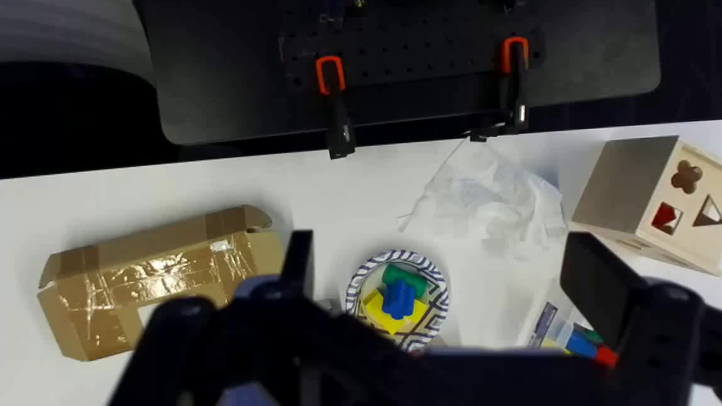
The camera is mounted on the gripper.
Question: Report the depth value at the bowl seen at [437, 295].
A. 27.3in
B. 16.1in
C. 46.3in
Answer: A

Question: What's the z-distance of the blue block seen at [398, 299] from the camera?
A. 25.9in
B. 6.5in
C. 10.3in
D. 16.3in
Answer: A

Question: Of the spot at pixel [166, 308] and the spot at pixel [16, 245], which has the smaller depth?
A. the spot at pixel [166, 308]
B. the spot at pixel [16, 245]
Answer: A

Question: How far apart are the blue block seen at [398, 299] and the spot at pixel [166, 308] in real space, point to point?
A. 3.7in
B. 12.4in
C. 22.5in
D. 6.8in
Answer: C

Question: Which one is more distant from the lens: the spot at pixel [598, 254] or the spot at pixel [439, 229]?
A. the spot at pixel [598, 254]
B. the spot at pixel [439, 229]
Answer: B

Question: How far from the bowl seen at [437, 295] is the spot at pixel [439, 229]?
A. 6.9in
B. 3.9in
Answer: B

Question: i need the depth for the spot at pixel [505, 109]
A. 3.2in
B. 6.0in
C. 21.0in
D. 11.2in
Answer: C

